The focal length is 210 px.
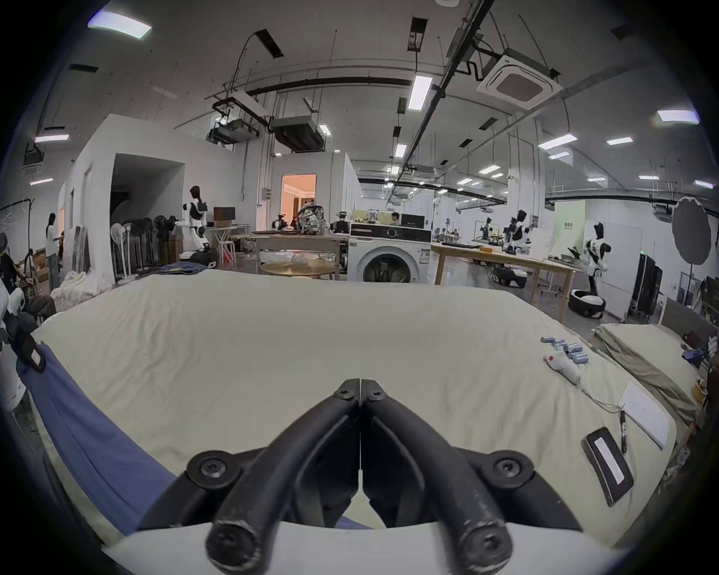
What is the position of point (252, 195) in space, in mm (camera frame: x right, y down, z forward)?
(-3085, -2659, 5265)

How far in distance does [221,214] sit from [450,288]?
5479 mm

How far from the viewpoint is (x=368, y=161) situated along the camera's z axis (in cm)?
722.9

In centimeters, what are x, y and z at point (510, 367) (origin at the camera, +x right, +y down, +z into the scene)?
(34.6, 18.2, 38.5)

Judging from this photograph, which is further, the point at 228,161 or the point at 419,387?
the point at 228,161

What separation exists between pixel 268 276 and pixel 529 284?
15.815 ft

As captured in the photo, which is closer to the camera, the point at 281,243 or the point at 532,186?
the point at 281,243

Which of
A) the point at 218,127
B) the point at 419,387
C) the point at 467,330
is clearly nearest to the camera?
the point at 419,387

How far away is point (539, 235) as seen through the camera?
59.61 inches

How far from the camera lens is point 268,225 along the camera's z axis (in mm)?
6151

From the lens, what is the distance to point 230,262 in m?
3.971

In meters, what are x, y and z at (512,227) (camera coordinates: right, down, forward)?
(3.153, -1.239, 3.566)

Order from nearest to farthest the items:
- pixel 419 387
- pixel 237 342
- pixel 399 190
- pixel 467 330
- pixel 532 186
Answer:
1. pixel 419 387
2. pixel 237 342
3. pixel 467 330
4. pixel 532 186
5. pixel 399 190

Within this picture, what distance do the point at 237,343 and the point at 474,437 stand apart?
503 millimetres

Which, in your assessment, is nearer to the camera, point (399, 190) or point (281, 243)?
point (281, 243)

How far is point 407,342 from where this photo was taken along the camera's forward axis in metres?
0.499

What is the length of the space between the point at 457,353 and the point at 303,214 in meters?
1.598

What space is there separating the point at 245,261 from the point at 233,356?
4443 mm

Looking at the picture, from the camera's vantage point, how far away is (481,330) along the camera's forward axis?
564 millimetres

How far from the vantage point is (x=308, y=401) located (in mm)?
308

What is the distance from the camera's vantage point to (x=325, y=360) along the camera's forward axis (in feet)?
1.366

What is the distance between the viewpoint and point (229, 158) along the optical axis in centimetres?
462.8

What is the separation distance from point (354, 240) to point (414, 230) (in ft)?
1.393
